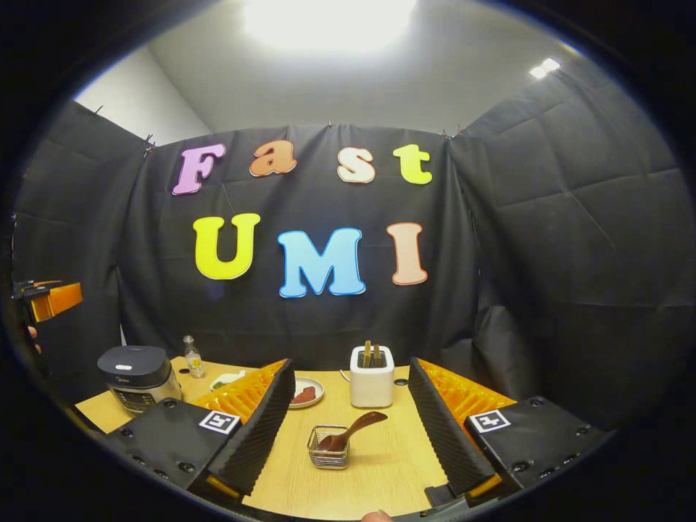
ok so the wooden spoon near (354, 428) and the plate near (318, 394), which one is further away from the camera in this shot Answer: The plate.
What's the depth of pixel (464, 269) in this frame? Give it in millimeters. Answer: Approx. 1035 mm.
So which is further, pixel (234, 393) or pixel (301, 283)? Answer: Pixel (301, 283).
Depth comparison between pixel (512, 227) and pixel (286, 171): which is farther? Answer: Pixel (286, 171).
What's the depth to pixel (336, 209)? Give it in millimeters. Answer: Approx. 1062 mm.
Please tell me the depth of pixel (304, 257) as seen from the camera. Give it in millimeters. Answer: Approx. 1012 mm.
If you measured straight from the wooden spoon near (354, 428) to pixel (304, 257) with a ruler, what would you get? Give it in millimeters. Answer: Approx. 814 mm.
